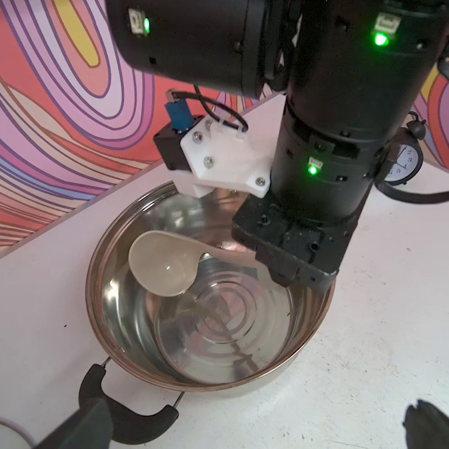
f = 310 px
(1) What left-right and up-down translation of the end effector aligns it with the black loop handle located at (154, 427), leaving depth alone in centimetres? Leave out the unit. Use signs: + is right and up.
Solution: [-8.3, -14.4]
(2) Robot self-check: advance 51 centimetres in gripper direction; still short of the steel pot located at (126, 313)? Write 1 for yes and 0 for no.
Solution: 0
(3) How far does the TCP still need to travel forward to reach the level of the black loop handle located at (154, 427) in centimetres? Leave out the unit.
Solution: 9.5
(4) Tell me which way, left or right, the TCP should go for the steel pot.
Solution: left
